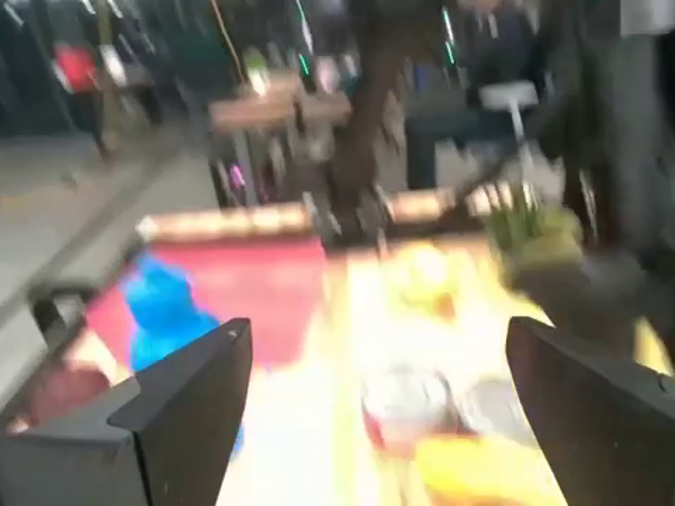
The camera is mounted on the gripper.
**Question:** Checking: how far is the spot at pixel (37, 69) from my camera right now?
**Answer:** Close to 166.4 inches.

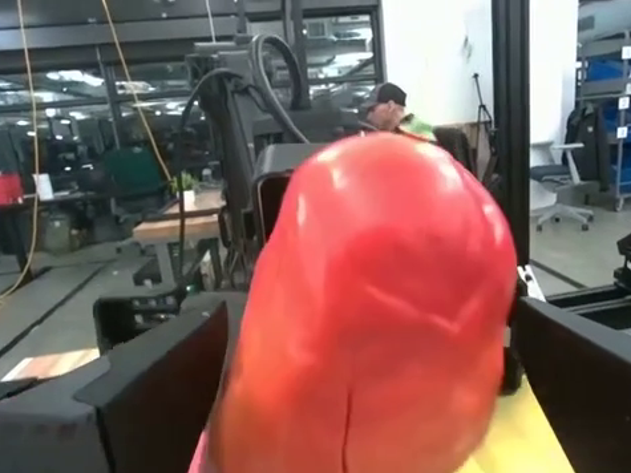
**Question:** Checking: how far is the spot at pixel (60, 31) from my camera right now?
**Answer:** Close to 154.8 inches.

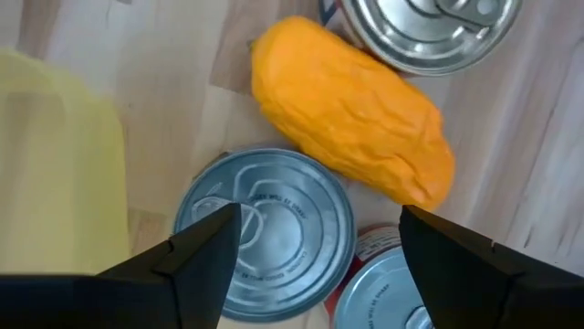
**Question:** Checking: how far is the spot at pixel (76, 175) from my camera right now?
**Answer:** Close to 5.9 inches.

